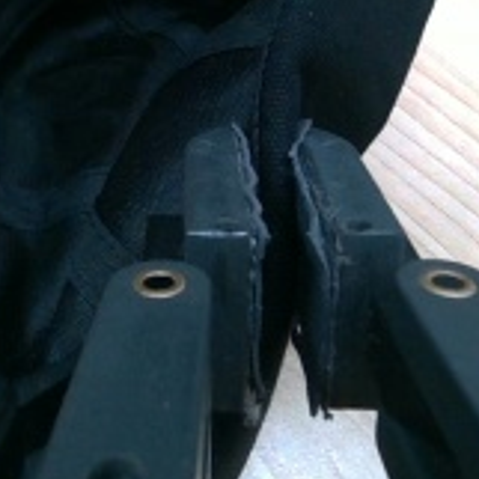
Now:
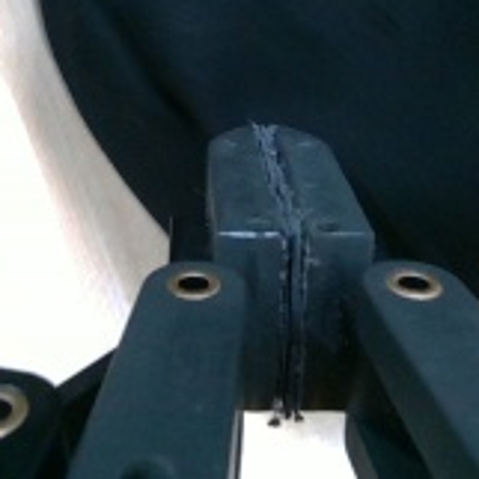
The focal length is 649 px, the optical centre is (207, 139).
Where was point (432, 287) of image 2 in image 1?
on the gripper
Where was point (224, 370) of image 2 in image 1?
on the gripper
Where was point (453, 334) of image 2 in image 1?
on the gripper
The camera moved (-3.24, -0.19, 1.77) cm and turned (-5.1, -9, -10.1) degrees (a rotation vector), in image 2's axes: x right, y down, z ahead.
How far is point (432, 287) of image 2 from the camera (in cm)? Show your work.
In image 1: it moves with the camera, so can't triangulate
Depth ≈ 7.1 cm
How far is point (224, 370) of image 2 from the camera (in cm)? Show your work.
In image 1: it moves with the camera, so can't triangulate
Depth ≈ 5.7 cm
